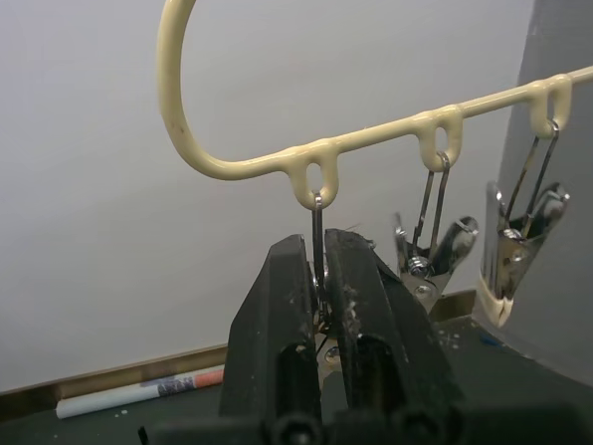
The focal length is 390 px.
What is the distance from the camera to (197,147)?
0.090 m

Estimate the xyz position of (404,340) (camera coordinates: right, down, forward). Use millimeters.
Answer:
(18, 20, 66)

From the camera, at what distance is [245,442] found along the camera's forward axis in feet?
0.155

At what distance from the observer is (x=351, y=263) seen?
0.269ft

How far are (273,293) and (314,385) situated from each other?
0.066 ft

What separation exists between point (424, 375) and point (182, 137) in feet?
0.228

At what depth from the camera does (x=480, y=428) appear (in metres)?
0.045

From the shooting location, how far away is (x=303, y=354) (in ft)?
0.209

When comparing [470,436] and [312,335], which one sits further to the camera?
[312,335]

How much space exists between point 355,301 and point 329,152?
0.034m

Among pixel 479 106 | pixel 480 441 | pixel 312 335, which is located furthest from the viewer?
pixel 479 106

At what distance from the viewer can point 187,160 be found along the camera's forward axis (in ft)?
0.299

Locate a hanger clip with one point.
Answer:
(316,242)

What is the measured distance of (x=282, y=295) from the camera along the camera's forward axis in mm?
75

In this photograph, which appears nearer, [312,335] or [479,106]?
[312,335]

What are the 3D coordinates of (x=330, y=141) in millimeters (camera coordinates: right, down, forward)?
(8, -18, 89)

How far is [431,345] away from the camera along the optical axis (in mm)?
66

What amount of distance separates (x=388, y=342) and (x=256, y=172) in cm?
4.5
